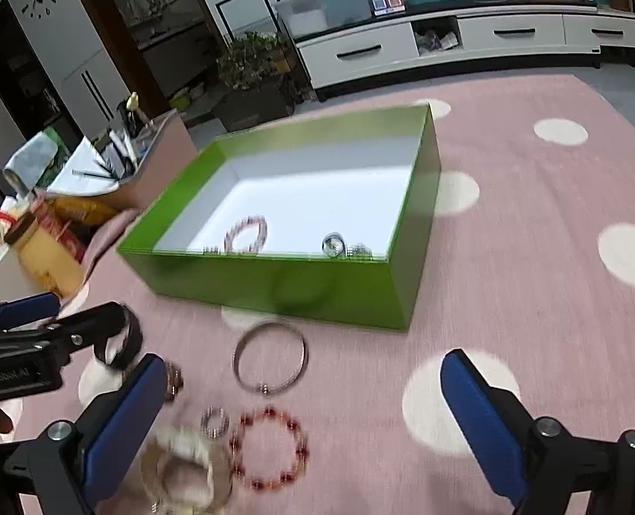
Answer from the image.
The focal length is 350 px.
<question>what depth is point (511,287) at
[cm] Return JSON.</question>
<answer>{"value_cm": 22.7}</answer>
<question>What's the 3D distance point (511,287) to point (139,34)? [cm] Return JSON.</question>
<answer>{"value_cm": 423.6}</answer>
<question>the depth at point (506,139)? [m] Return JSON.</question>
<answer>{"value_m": 0.350}</answer>
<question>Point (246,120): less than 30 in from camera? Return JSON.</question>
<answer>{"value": false}</answer>
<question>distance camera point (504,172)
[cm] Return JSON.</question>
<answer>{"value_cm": 31.3}</answer>
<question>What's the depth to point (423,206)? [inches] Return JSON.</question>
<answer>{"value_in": 10.3}</answer>
